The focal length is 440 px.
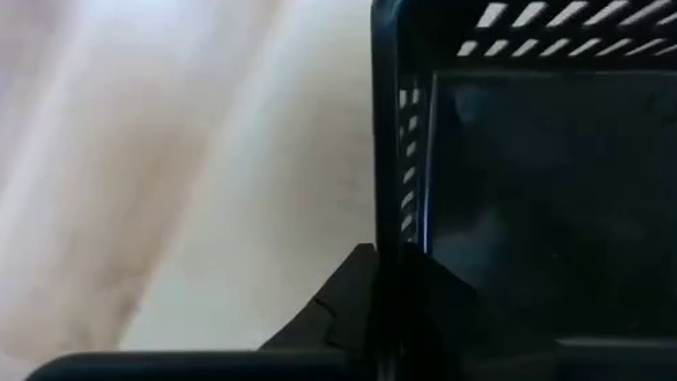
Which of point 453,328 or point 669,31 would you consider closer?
point 453,328

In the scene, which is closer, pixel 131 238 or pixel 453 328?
pixel 453 328

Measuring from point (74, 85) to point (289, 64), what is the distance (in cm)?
5.5

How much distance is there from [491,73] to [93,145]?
108 millimetres

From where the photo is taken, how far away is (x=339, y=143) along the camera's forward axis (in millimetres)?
122

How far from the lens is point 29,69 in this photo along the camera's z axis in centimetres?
10.8

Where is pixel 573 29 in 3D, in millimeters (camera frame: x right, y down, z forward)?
(48, -33, 89)

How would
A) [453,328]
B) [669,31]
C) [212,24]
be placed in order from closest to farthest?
[453,328] < [669,31] < [212,24]

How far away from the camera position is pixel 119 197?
0.119 metres

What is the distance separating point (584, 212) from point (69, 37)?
0.147 meters

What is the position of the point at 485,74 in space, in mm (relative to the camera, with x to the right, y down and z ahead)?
(40, -31, 119)

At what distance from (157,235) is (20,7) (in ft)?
0.214

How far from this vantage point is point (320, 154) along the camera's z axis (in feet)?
0.401

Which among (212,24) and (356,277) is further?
(212,24)

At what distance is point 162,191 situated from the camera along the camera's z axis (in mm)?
120

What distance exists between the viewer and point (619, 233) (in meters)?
0.128

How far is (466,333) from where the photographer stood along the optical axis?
0.206 feet

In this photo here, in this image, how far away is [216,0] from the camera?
110 mm

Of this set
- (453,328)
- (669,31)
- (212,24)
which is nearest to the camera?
(453,328)

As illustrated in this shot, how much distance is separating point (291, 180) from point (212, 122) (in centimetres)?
2.6

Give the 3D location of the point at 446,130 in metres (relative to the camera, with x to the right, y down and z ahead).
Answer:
(0.030, -0.017, 0.122)

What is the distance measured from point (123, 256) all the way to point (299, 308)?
0.052m

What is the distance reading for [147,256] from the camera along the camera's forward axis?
0.405ft
